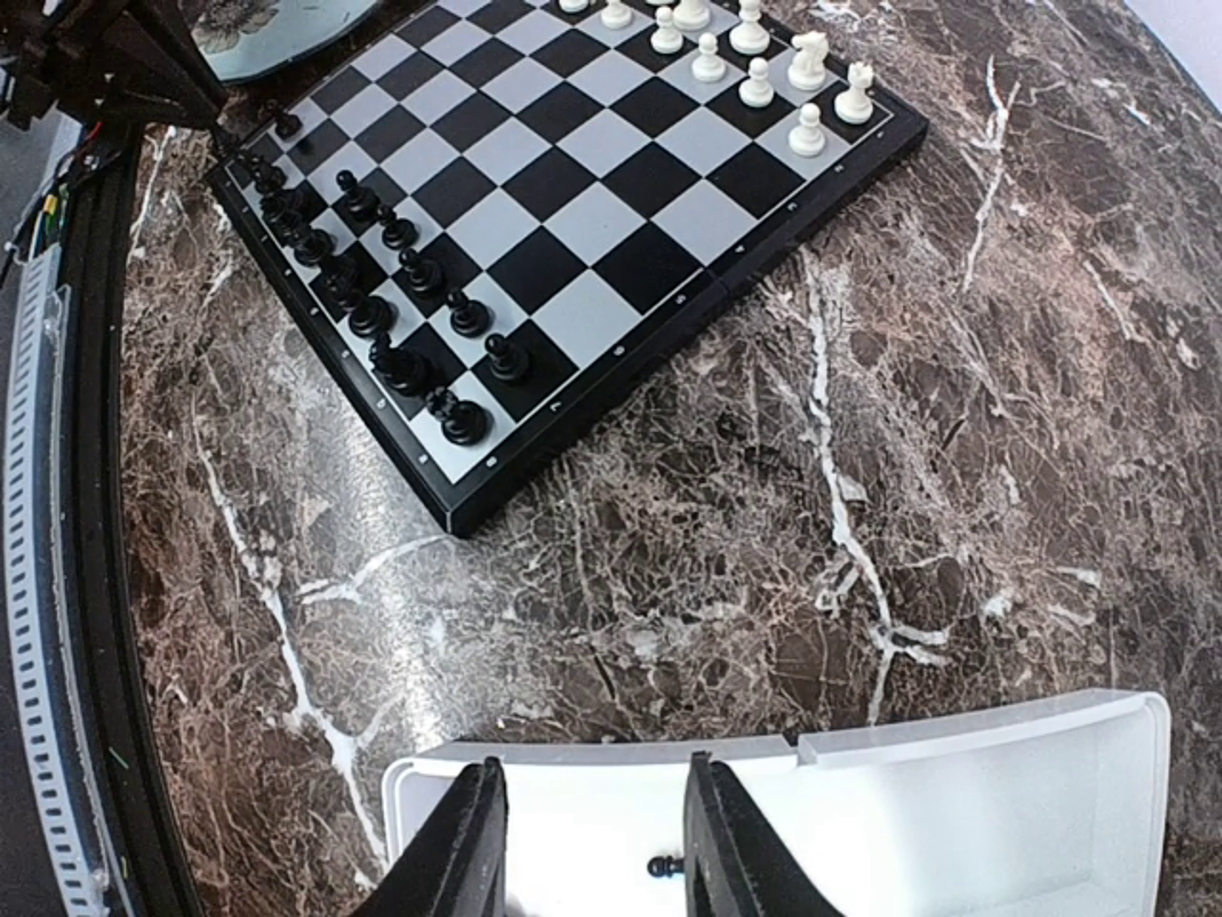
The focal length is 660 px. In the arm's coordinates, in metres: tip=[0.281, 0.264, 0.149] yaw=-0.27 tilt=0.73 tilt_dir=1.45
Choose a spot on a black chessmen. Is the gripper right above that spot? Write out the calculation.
Black chessmen: at (464, 421)
Spot straight below the gripper: (647, 704)
Error right in the image ~ -0.064 m
Error up in the image ~ 0.103 m
Image right, in the arm's axes = (cos(yaw), sin(yaw)) = (cos(-0.27), sin(-0.27)) = (0.964, -0.267)
Image up, in the arm's axes = (-sin(yaw), cos(yaw)) = (0.267, 0.964)
Move = error right * image right + error up * image up = -0.064 * (0.964, -0.267) + 0.103 * (0.267, 0.964) = (-0.034, 0.116) m
Goal = tip + move = (0.281, 0.264) + (-0.034, 0.116) = (0.247, 0.380) m
Distance to move = sqrt((-0.034)**2 + 0.116**2) = 0.121 m
Lined up (within 0.02 m)? 0.121 >= 0.02, so no
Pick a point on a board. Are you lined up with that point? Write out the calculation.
Board: at (600, 195)
Spot straight below the gripper: (647, 704)
Error right in the image ~ -0.013 m
Error up in the image ~ 0.204 m
Image right, in the arm's axes = (cos(yaw), sin(yaw)) = (cos(-0.27), sin(-0.27)) = (0.964, -0.267)
Image up, in the arm's axes = (-sin(yaw), cos(yaw)) = (0.267, 0.964)
Move = error right * image right + error up * image up = -0.013 * (0.964, -0.267) + 0.204 * (0.267, 0.964) = (0.042, 0.200) m
Goal = tip + move = (0.281, 0.264) + (0.042, 0.200) = (0.323, 0.464) m
Distance to move = sqrt(0.042**2 + 0.200**2) = 0.204 m
Lined up (within 0.02 m)? 0.204 >= 0.02, so no
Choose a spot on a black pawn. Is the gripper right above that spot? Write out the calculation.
Black pawn: at (510, 362)
Spot straight below the gripper: (647, 704)
Error right in the image ~ -0.046 m
Error up in the image ~ 0.124 m
Image right, in the arm's axes = (cos(yaw), sin(yaw)) = (cos(-0.27), sin(-0.27)) = (0.964, -0.267)
Image up, in the arm's axes = (-sin(yaw), cos(yaw)) = (0.267, 0.964)
Move = error right * image right + error up * image up = -0.046 * (0.964, -0.267) + 0.124 * (0.267, 0.964) = (-0.011, 0.132) m
Goal = tip + move = (0.281, 0.264) + (-0.011, 0.132) = (0.270, 0.396) m
Distance to move = sqrt((-0.011)**2 + 0.132**2) = 0.132 m
Lined up (within 0.02 m)? 0.132 >= 0.02, so no
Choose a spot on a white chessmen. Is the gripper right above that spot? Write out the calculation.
White chessmen: at (854, 106)
Spot straight below the gripper: (647, 704)
Error right in the image ~ 0.105 m
Error up in the image ~ 0.245 m
Image right, in the arm's axes = (cos(yaw), sin(yaw)) = (cos(-0.27), sin(-0.27)) = (0.964, -0.267)
Image up, in the arm's axes = (-sin(yaw), cos(yaw)) = (0.267, 0.964)
Move = error right * image right + error up * image up = 0.105 * (0.964, -0.267) + 0.245 * (0.267, 0.964) = (0.167, 0.208) m
Goal = tip + move = (0.281, 0.264) + (0.167, 0.208) = (0.448, 0.472) m
Distance to move = sqrt(0.167**2 + 0.208**2) = 0.267 m
Lined up (within 0.02 m)? 0.267 >= 0.02, so no
